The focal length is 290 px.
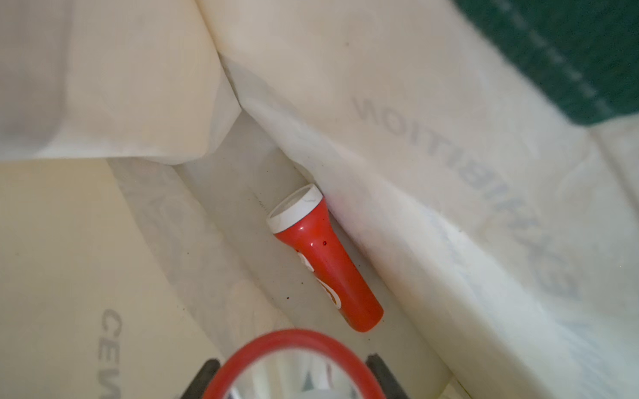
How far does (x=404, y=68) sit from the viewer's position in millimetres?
78

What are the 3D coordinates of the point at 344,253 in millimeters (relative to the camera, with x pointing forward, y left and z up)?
(217, -17, -38)

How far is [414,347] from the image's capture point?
0.27m

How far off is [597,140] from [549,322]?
0.265ft

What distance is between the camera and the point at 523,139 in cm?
7.4

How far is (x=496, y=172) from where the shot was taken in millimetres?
89

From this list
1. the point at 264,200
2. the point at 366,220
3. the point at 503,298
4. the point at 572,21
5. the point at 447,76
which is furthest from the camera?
the point at 264,200

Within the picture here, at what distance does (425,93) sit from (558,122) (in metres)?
0.03

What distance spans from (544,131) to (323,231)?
152mm

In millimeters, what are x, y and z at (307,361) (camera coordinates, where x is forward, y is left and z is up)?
(74, 3, -40)

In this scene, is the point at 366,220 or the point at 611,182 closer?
the point at 611,182

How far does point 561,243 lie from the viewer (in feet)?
0.29

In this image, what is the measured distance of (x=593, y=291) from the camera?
0.09 meters

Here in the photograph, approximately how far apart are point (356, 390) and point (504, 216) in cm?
7.0

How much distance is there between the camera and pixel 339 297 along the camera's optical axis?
0.21 metres

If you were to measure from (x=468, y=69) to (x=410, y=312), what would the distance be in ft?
0.73

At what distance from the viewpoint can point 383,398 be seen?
0.07 metres

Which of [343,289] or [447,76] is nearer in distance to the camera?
[447,76]

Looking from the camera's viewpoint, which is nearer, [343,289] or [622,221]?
[622,221]

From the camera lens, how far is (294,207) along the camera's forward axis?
202 mm

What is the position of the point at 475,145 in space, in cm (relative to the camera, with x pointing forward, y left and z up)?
(8.7, -4.3, 1.4)

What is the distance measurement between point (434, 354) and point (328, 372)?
242mm

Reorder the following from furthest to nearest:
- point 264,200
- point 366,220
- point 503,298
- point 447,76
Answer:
point 264,200 > point 366,220 > point 503,298 > point 447,76
